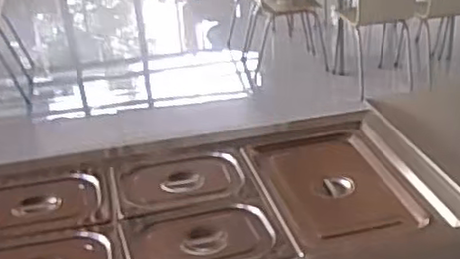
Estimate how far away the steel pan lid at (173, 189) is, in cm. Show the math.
Opposite edges: (117, 196), (245, 175)
Physical size ~ 30.4 cm
Size in the image = sqrt((245 - 117)**2 + (196 - 175)**2) = 130 px
Focal length ~ 680 px
Depth = focal length * physical size / size in the image = 680 * 30.4 / 130 = 159.0 cm
